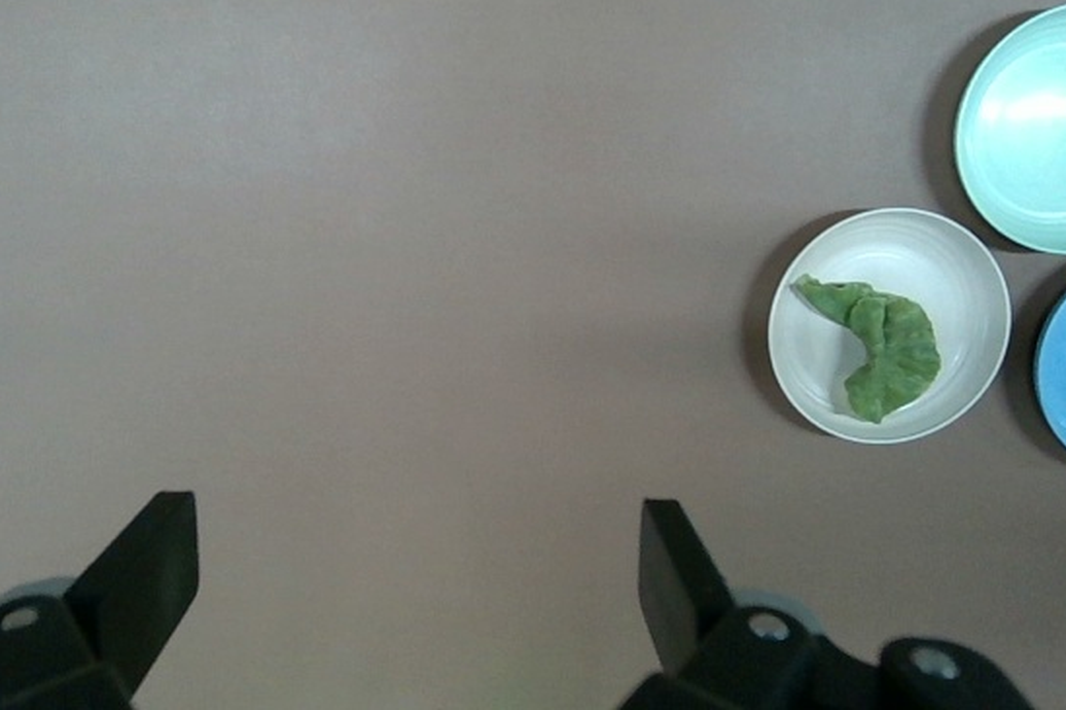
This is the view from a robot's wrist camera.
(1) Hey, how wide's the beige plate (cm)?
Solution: 20 centimeters.
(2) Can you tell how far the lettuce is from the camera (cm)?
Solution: 62 centimeters.
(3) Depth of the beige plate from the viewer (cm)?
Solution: 62 centimeters.
